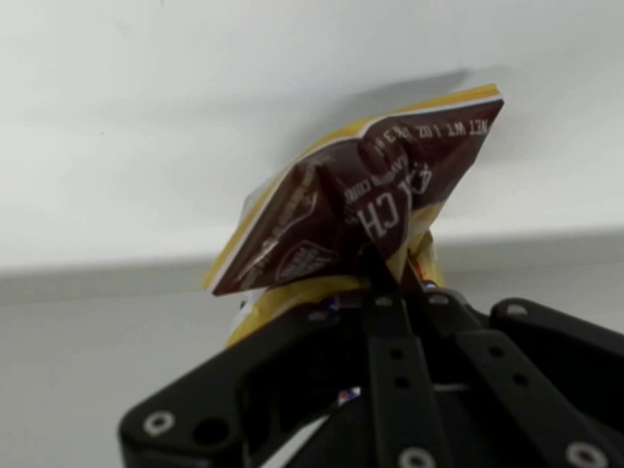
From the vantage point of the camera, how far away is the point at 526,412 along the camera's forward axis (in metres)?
0.081

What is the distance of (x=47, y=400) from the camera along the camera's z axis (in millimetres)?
374

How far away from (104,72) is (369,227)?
4.60 inches

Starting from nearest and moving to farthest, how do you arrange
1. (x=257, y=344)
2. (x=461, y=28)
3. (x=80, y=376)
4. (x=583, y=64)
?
(x=257, y=344) < (x=461, y=28) < (x=583, y=64) < (x=80, y=376)

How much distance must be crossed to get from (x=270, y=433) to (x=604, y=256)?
38.1cm

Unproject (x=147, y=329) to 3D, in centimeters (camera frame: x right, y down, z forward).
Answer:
(-13.6, 7.9, 39.0)

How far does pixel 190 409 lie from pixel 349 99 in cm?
14.6

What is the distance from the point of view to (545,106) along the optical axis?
212 millimetres

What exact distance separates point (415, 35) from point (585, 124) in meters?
0.109

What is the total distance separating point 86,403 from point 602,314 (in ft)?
1.378

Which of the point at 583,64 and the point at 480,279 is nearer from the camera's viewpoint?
the point at 583,64

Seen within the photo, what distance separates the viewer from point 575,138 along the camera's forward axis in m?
0.238

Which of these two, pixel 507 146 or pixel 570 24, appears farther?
pixel 507 146

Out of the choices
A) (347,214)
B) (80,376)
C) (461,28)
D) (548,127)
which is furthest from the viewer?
(80,376)

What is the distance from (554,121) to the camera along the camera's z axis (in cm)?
22.2

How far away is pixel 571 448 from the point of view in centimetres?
7.3

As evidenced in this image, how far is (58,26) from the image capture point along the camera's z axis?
0.157 meters

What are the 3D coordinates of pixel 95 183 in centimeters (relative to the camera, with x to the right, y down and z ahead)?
(-11.3, -2.6, 24.3)

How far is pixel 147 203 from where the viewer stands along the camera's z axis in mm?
265

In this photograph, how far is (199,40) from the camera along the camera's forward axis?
164 millimetres

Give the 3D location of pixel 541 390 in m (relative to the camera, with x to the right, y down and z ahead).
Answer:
(0.041, 0.028, 0.086)

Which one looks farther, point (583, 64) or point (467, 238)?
point (467, 238)

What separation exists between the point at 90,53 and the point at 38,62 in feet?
0.068
